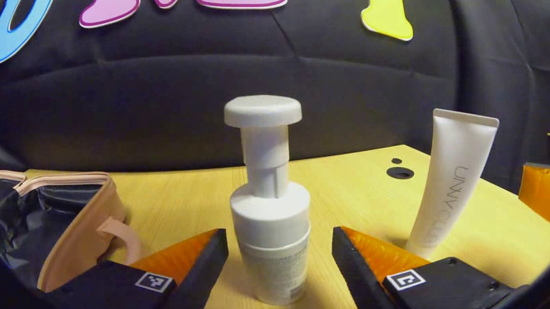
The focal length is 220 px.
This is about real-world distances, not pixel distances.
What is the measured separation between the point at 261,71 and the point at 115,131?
304 millimetres

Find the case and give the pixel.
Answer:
(47, 223)

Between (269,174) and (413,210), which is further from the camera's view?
(413,210)

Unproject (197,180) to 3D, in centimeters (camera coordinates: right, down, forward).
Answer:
(-14.6, 5.8, 39.7)

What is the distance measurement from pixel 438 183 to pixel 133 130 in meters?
0.455

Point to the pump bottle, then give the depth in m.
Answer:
(269, 210), 0.104 m

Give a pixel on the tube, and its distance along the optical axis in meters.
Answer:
[451,183], 0.134 meters

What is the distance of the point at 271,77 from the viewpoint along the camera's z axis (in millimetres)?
357

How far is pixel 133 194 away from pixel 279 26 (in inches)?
16.25

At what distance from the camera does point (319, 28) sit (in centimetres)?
32.0

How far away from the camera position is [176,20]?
0.833ft

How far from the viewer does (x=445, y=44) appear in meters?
0.396

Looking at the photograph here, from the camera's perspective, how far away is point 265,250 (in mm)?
110

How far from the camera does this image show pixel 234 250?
22.9 cm

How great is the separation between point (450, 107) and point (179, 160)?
30.88 inches

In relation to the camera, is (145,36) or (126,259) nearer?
(126,259)

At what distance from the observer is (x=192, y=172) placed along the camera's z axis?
423 millimetres

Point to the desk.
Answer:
(333, 189)

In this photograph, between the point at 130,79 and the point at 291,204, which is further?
the point at 130,79

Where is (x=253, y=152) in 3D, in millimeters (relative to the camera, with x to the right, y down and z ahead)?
(-10, -1, 98)

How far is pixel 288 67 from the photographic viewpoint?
1.158 ft
